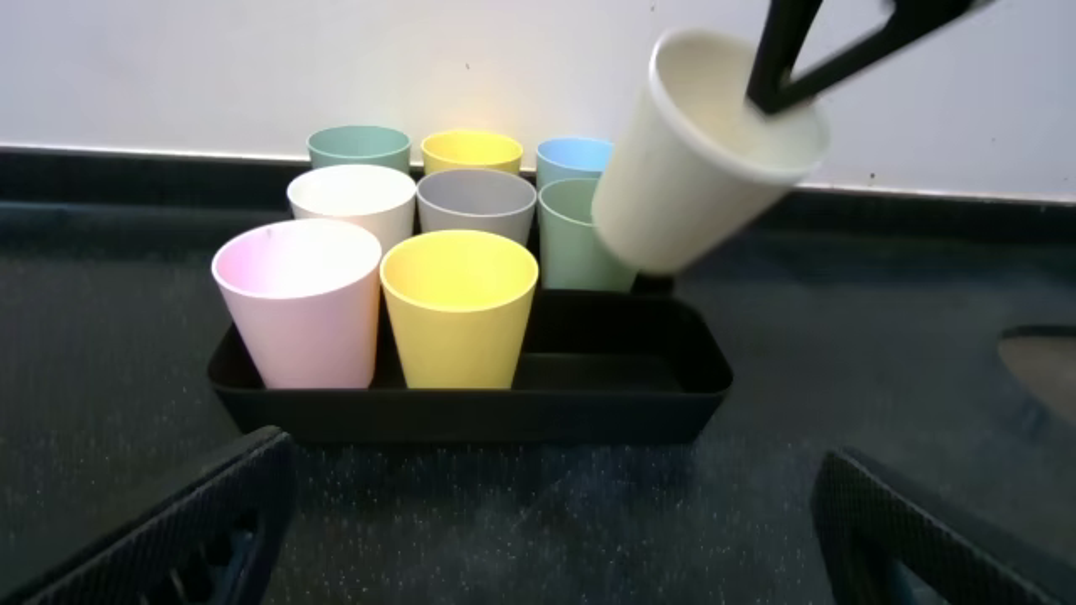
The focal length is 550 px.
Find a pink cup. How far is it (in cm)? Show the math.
Position in the image: (293, 268)
Endpoints: (296, 220), (296, 387)
Size in the image = 387 - 220 = 167 px
Physical size ≈ 8.7 cm
Distance from the camera = focal length × physical size / size in the image = 550 × 8.7 / 167 = 28.7 cm
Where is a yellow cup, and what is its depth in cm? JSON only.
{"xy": [458, 274], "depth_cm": 29.5}
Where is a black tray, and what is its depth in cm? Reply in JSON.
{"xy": [622, 372], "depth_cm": 33.7}
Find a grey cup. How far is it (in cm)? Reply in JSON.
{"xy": [479, 200], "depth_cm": 36.6}
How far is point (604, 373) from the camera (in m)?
0.334
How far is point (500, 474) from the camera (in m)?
0.269
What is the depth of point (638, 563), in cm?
23.4
